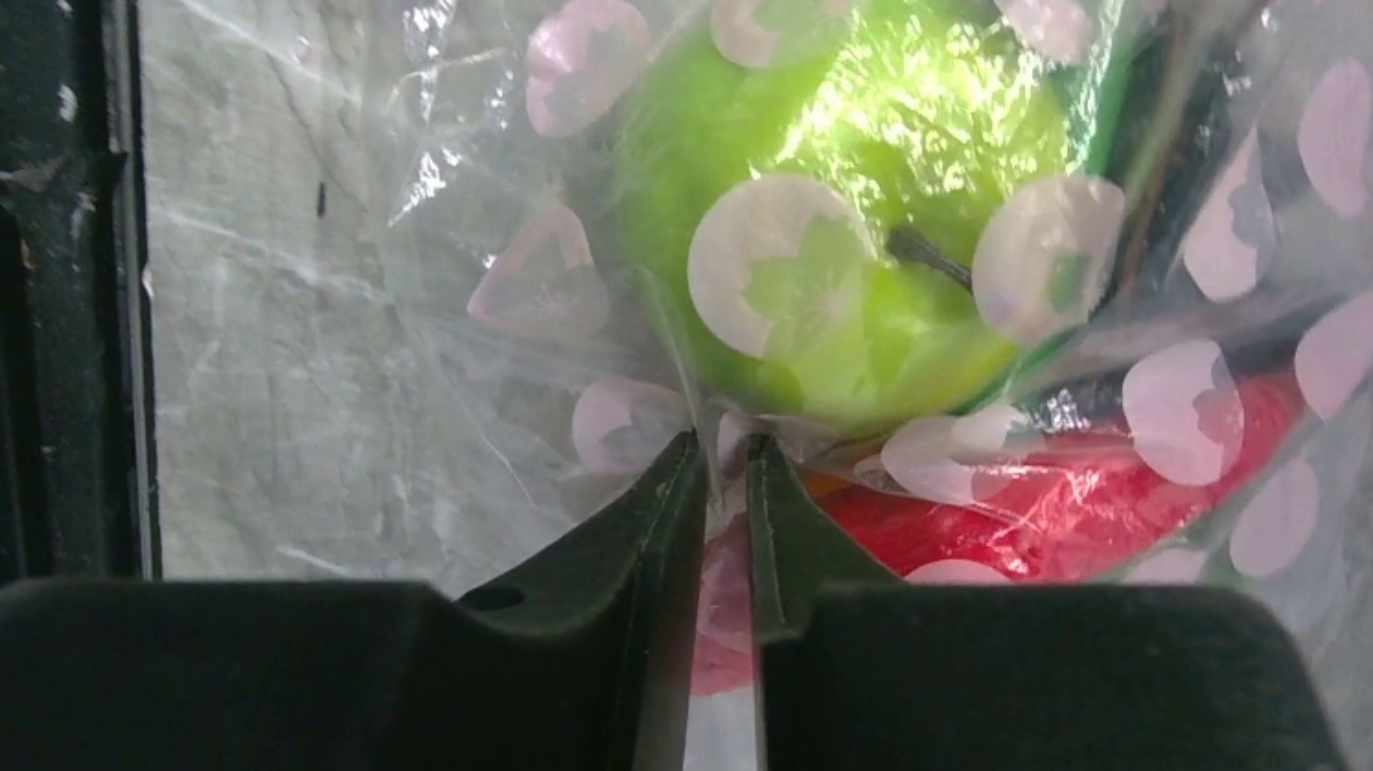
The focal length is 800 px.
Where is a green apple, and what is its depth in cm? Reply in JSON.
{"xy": [865, 144], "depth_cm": 11.4}
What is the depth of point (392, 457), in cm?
18.0
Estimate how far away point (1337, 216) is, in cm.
14.0
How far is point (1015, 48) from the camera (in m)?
0.117
